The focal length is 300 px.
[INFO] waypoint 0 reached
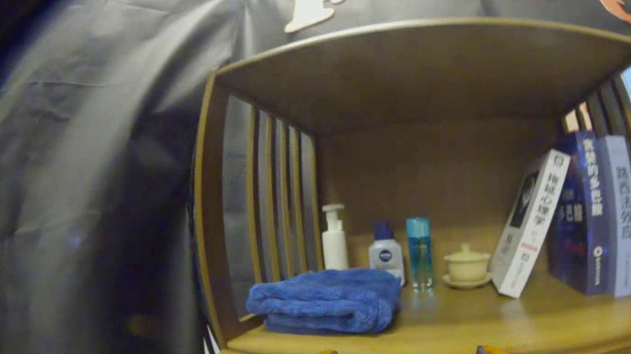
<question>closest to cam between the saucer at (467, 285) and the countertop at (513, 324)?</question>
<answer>That would be the countertop.</answer>
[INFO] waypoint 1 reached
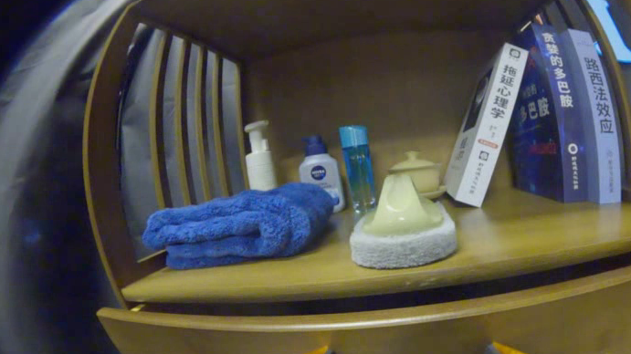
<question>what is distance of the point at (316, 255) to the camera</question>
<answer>Roughly 23.0 cm.</answer>
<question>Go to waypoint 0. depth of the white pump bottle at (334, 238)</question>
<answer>52.4 cm or so.</answer>
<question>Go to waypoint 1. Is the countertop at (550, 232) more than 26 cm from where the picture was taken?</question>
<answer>No.</answer>
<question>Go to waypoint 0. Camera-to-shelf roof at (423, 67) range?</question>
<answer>Looks like 36.7 cm.</answer>
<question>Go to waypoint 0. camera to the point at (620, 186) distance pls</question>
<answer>23.0 cm from the camera.</answer>
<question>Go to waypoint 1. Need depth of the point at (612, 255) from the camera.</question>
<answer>It's 11.5 cm away.</answer>
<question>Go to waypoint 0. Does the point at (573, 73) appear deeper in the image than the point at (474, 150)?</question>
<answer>No.</answer>
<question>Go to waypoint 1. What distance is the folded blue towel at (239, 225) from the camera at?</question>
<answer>Maybe 23.8 cm.</answer>
